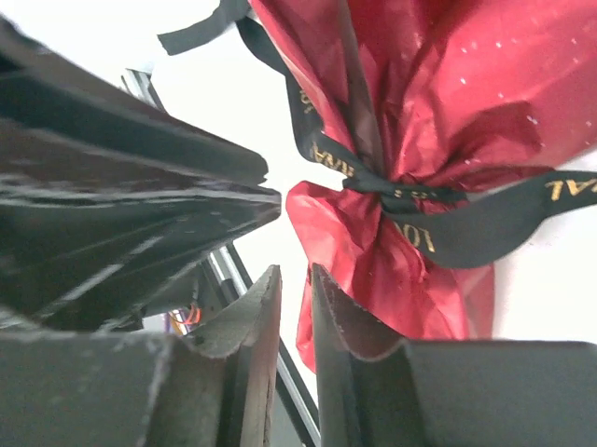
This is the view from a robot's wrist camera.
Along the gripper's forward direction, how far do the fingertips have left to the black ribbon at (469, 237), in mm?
10 mm
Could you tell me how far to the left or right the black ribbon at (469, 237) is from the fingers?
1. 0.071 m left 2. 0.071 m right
2
